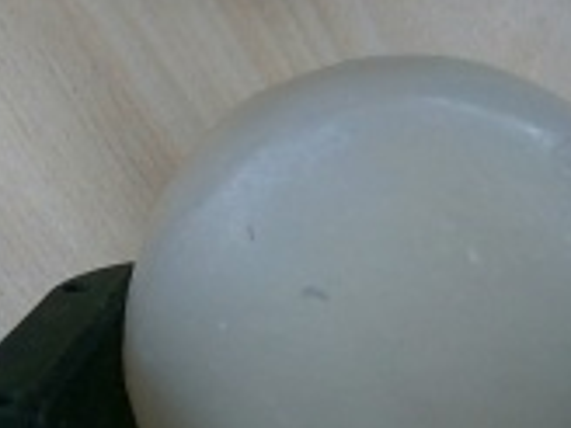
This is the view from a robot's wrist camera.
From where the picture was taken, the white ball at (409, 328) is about 2.9 inches away.
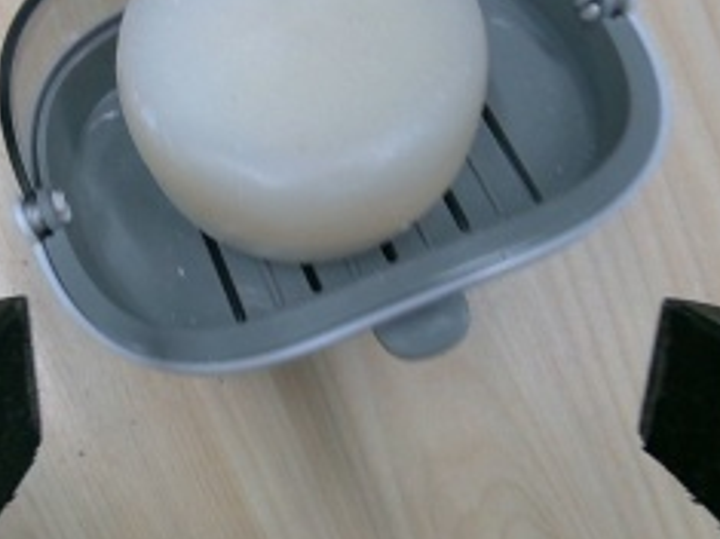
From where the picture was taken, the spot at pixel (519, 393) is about 8.0 inches away.
